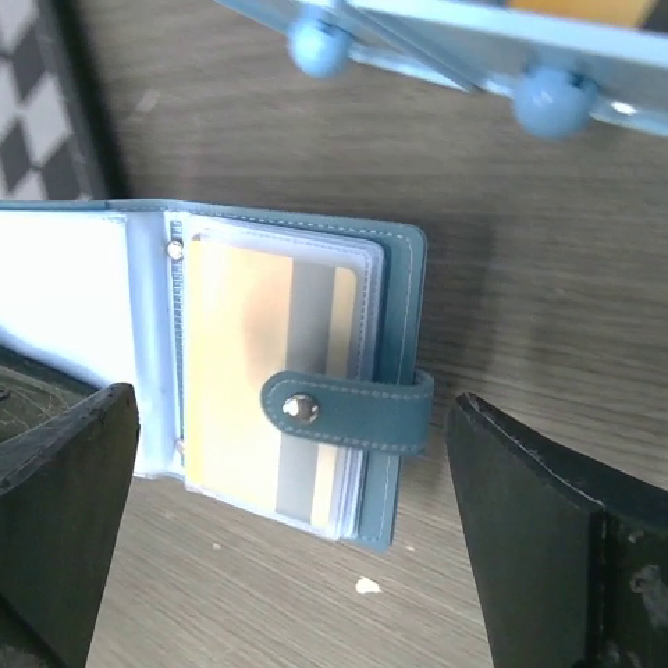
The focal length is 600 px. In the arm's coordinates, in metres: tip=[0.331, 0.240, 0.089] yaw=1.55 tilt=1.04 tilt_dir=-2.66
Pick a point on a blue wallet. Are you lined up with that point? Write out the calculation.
Blue wallet: pixel (244, 309)
Where the gripper would land, going straight down: (290, 403)
Offset right in the image ≈ -0.017 m
Offset up in the image ≈ 0.023 m
Image right, in the arm's axes = (cos(yaw), sin(yaw)) = (cos(1.55), sin(1.55)) = (0.021, 1.000)
Image up, in the arm's axes = (-sin(yaw), cos(yaw)) = (-1.000, 0.021)
Move = offset right * image right + offset up * image up = -0.017 * (0.021, 1.000) + 0.023 * (-1.000, 0.021) = (-0.023, -0.017) m
Goal = tip + move = (0.331, 0.240) + (-0.023, -0.017) = (0.308, 0.223) m
Length of the move = sqrt((-0.023)^2 + (-0.017)^2) = 0.029 m
Lined up (within 0.02 m)? 0.029 >= 0.02, so no
